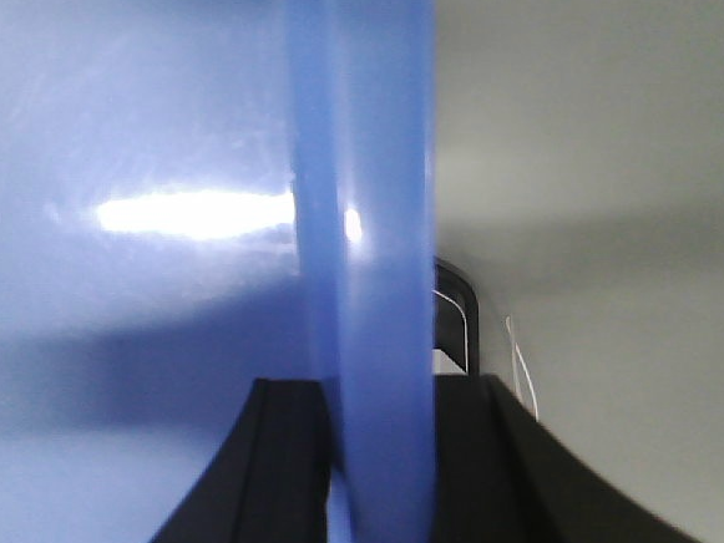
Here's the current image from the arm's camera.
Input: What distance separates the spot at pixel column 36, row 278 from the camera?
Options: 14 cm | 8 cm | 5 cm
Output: 14 cm
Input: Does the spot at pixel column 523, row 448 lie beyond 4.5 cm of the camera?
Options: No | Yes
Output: Yes
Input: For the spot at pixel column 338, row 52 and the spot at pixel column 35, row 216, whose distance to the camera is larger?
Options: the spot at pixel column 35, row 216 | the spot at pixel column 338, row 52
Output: the spot at pixel column 35, row 216
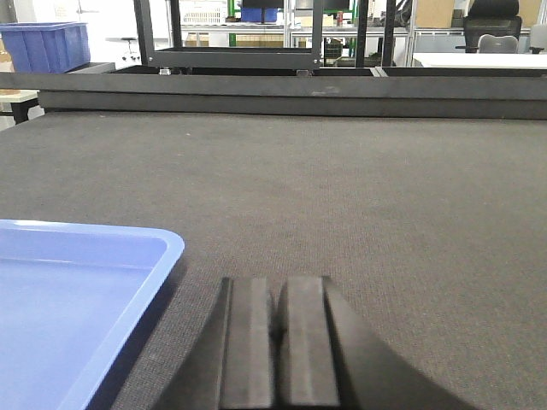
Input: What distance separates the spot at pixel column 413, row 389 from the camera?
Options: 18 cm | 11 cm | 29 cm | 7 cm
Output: 7 cm
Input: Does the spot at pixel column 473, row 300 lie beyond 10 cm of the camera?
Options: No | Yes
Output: Yes
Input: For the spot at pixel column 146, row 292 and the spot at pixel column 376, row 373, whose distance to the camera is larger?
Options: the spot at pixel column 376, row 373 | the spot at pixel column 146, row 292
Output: the spot at pixel column 146, row 292
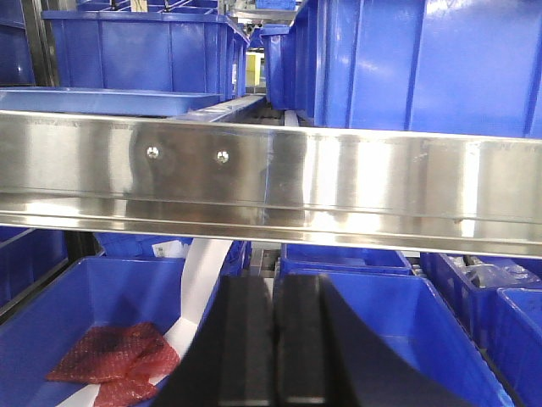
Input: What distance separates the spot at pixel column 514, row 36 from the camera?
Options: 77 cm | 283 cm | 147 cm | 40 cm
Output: 40 cm
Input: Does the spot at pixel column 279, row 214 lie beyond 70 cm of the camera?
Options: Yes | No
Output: No
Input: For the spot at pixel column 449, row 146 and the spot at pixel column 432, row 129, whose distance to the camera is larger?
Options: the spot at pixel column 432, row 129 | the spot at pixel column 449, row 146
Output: the spot at pixel column 432, row 129
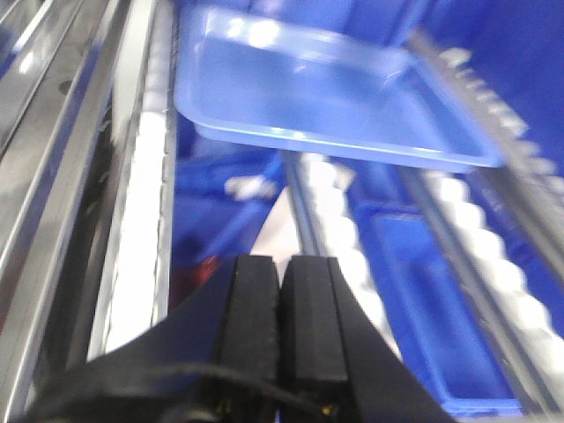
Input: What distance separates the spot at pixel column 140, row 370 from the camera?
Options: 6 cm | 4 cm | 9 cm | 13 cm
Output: 6 cm
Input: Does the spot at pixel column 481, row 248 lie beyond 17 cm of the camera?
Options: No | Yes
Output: Yes
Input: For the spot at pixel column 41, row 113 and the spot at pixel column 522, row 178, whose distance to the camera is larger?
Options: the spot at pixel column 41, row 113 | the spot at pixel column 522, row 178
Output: the spot at pixel column 522, row 178
